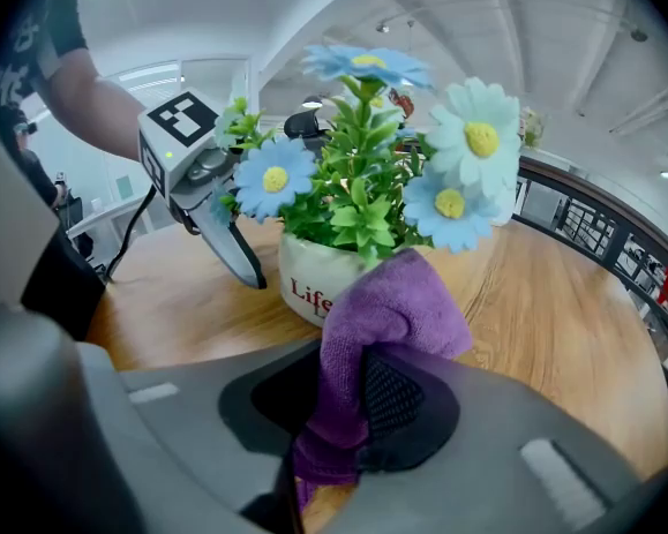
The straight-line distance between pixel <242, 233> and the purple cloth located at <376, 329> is 31 centimetres.
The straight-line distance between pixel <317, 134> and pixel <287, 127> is 32 centimetres.
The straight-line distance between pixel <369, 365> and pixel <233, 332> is 13 centimetres.
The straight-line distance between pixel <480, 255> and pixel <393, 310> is 28 centimetres.
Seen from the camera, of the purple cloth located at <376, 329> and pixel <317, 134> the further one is pixel <317, 134>.
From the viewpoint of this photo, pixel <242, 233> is 31 centimetres away.
